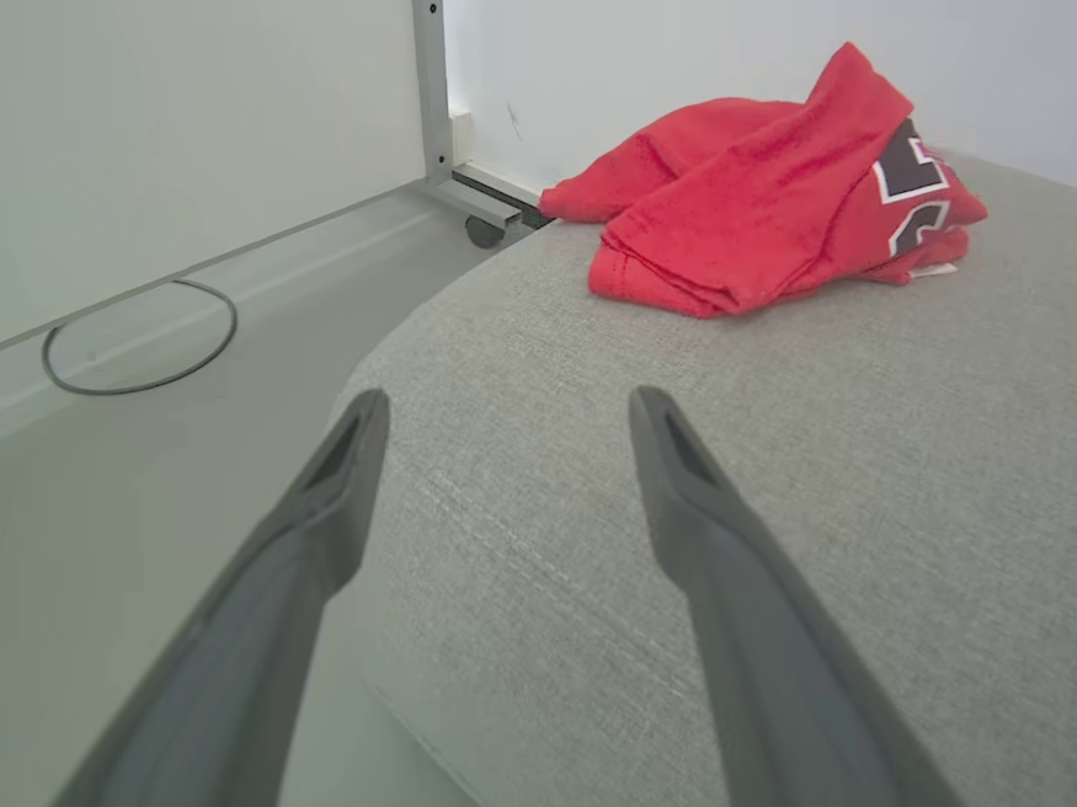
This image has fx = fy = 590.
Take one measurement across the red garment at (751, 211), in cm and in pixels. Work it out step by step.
Actual span ≈ 15.8 cm
Edge pixels: (589, 275), (922, 145)
Span in the image = √((922 - 589)² + (275 - 145)²) = 357 px
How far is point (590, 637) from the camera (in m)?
0.206
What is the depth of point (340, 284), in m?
0.906
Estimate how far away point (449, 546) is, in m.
0.236
